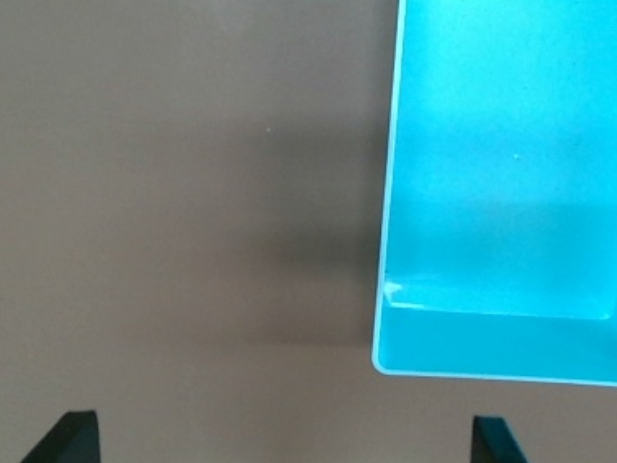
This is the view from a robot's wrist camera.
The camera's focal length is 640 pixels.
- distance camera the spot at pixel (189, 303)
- It's about 60.7 centimeters away.
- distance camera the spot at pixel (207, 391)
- It's about 63.7 centimeters away.
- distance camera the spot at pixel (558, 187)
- It's about 54.7 centimeters away.
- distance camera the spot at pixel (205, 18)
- It's about 52.3 centimeters away.
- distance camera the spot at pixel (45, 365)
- It's about 63.9 centimeters away.
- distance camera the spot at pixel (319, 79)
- It's about 53.2 centimeters away.
